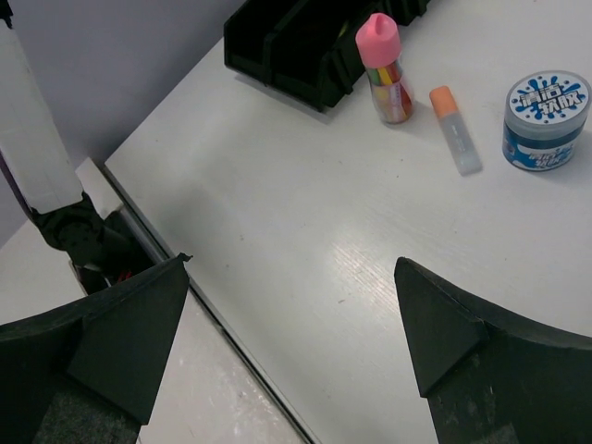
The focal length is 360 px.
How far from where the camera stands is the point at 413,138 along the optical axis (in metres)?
0.43

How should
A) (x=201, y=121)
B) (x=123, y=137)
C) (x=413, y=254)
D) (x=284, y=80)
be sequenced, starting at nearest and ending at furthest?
(x=413, y=254) → (x=284, y=80) → (x=201, y=121) → (x=123, y=137)

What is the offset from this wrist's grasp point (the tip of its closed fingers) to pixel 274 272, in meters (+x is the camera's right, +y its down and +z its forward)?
(-0.029, 0.043, 0.279)

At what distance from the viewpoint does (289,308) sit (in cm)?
40.0

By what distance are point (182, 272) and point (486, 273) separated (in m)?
0.29

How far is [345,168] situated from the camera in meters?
0.45

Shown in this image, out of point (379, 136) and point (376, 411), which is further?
point (379, 136)

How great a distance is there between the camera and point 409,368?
0.33 meters

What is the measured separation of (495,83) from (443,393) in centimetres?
42.4

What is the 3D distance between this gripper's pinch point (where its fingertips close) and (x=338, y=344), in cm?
24.0

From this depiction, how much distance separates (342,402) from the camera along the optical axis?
1.100 ft

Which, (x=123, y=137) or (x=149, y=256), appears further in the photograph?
(x=123, y=137)

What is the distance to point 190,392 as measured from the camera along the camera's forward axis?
1.303 ft

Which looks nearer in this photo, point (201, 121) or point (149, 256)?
point (149, 256)

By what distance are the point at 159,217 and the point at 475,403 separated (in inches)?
21.46

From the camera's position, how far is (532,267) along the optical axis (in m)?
0.32

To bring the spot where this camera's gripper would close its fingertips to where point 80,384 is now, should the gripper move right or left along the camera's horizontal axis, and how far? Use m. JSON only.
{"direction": "left", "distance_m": 0.044}

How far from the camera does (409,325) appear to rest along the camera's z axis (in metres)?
0.13

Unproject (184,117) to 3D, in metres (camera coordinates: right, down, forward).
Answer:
(-0.214, -0.181, 0.647)

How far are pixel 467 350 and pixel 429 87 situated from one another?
1.434 feet

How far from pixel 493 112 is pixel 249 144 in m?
0.33

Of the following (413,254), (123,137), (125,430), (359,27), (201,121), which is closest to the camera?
(125,430)

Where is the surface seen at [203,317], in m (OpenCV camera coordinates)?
(-0.120, 0.118, 0.434)

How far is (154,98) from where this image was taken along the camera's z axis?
2.396 feet

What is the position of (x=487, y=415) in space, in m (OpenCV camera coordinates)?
(0.038, 0.041, 0.075)

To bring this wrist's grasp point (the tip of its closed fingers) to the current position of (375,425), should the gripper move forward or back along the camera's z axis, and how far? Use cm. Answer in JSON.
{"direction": "forward", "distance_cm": 16.7}

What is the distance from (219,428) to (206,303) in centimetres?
14.0
